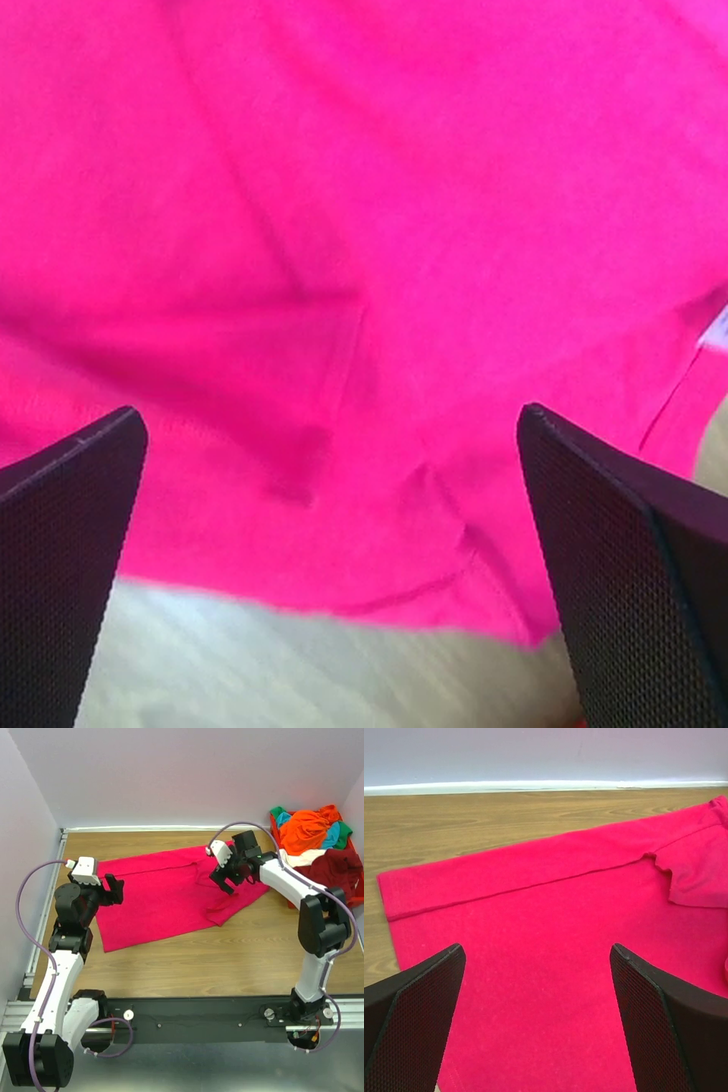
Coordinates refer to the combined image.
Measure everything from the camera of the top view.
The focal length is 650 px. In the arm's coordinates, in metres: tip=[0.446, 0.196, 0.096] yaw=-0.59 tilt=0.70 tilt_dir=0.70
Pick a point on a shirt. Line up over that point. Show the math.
Shirt: pixel (399, 183)
Spot straight below the gripper: (284, 349)
Offset right in the image ≈ 0.040 m
Offset up in the image ≈ 0.054 m
Image right, in the arm's axes = (cos(yaw), sin(yaw)) = (cos(-0.59), sin(-0.59)) = (0.831, -0.556)
Image up, in the arm's axes = (-sin(yaw), cos(yaw)) = (0.556, 0.831)
Move = offset right * image right + offset up * image up = 0.040 * (0.831, -0.556) + 0.054 * (0.556, 0.831) = (0.063, 0.023) m
Goal = tip + move = (0.446, 0.196) + (0.063, 0.023) = (0.509, 0.219) m
Length of the move = sqrt(0.063^2 + 0.023^2) = 0.067 m
Lined up before moving (within 0.02 m)? 0.067 >= 0.02, so no
